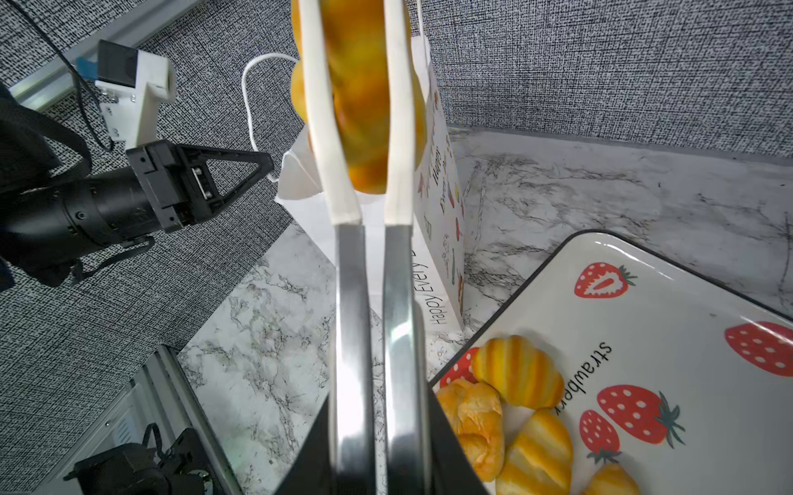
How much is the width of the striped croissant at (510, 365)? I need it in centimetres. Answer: 6 centimetres
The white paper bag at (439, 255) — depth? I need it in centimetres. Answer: 27 centimetres
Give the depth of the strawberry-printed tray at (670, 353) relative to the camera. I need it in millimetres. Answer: 292 millimetres
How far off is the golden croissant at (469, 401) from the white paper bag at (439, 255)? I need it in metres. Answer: 0.15 metres
